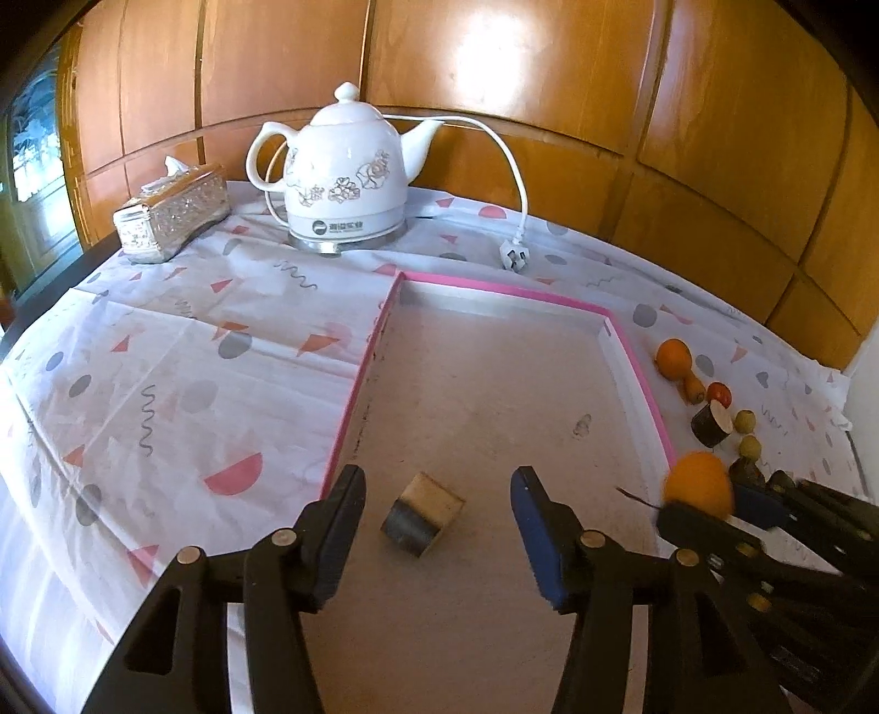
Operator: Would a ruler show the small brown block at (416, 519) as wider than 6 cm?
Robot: No
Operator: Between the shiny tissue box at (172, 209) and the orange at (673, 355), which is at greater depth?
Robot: The shiny tissue box is further.
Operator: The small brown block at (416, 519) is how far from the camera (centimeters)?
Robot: 12.9 cm.
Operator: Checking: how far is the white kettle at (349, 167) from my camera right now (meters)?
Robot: That's 0.282 m.
